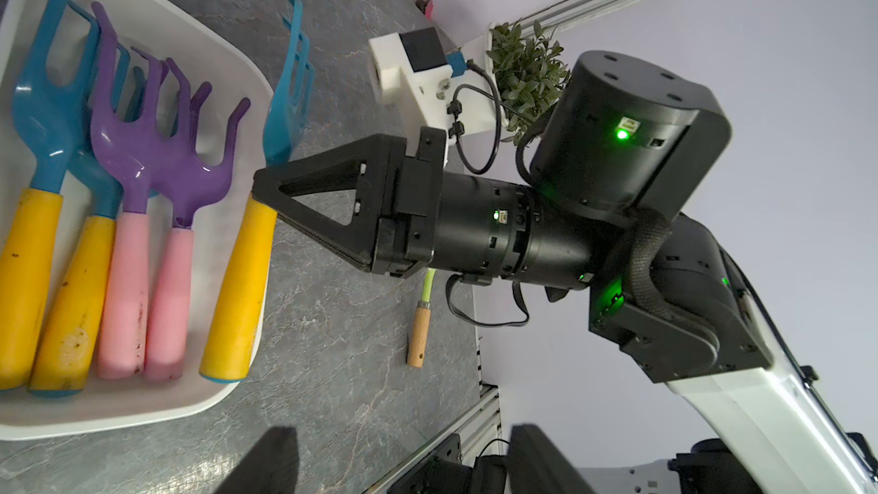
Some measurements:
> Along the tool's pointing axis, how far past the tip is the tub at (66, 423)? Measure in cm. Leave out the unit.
6
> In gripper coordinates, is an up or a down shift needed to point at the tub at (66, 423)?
down
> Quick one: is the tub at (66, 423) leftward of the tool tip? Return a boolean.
True
